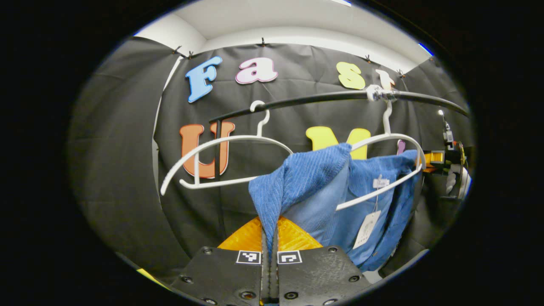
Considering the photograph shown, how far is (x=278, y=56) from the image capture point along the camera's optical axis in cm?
58.6

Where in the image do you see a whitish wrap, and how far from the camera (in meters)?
(376, 92), 0.132 meters

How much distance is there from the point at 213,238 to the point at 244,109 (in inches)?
30.13

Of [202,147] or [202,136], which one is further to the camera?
[202,136]

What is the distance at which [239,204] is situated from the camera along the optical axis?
56.3 cm

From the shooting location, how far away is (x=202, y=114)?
591 mm

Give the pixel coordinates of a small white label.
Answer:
[381,182]

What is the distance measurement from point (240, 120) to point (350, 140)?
516 millimetres

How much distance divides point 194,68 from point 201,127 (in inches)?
19.03

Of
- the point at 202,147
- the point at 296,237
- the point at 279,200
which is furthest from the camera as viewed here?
the point at 202,147

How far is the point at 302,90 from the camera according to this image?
576 millimetres

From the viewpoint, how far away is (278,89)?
0.58m

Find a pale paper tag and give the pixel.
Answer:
(366, 229)

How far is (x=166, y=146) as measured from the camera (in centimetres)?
56.4

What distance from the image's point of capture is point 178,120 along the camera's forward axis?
22.77 inches

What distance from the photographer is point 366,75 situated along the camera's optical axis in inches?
20.87

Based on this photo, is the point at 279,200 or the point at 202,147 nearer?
the point at 279,200

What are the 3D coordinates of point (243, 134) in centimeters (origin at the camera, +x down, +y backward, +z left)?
(-10.3, -58.4, 12.3)

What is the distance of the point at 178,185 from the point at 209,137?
33.8 centimetres

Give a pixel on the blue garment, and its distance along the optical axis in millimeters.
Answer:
(297, 182), 127 millimeters

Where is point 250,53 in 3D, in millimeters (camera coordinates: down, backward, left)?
(-693, -589, 124)

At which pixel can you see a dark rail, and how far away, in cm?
(314, 100), 20.4 cm
